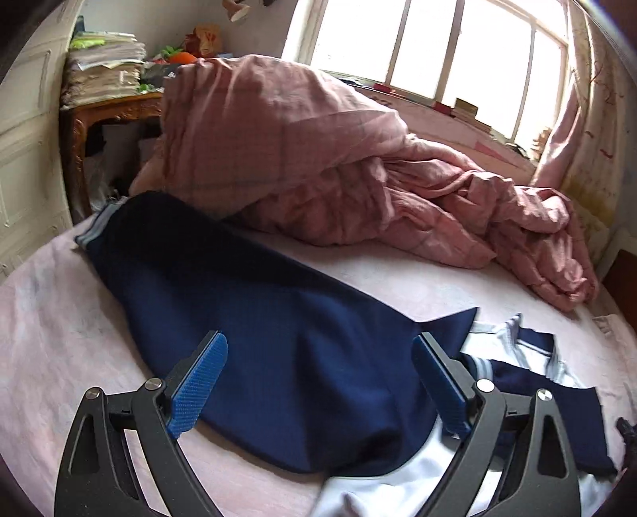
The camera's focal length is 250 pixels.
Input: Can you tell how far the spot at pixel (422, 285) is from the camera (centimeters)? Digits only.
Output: 37.0
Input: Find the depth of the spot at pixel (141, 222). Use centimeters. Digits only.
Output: 24.6
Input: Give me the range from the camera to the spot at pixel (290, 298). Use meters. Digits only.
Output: 0.265
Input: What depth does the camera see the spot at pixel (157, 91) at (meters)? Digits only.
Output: 0.568
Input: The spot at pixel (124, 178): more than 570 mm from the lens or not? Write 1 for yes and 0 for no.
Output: 1
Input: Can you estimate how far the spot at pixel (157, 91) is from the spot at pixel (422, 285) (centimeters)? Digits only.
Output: 101.3
